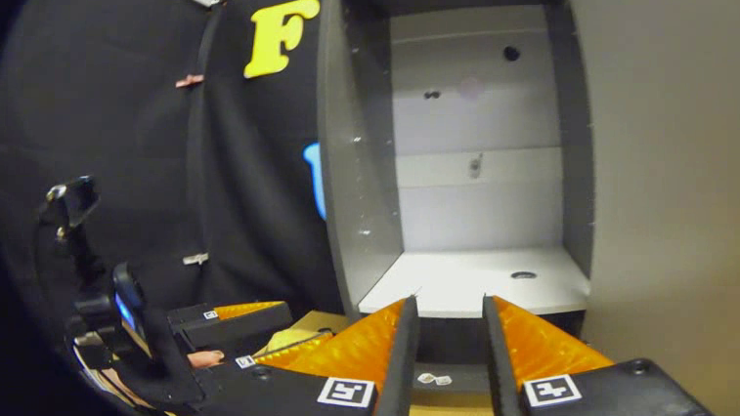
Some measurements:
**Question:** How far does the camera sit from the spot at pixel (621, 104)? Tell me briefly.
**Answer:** Its depth is about 22.0 centimetres.

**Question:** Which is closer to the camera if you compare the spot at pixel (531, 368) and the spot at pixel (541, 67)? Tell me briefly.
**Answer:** Looks like the spot at pixel (531, 368).

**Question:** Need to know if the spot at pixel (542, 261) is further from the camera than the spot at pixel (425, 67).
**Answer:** No

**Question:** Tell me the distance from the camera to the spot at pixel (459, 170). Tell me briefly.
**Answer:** 61.9 centimetres from the camera.

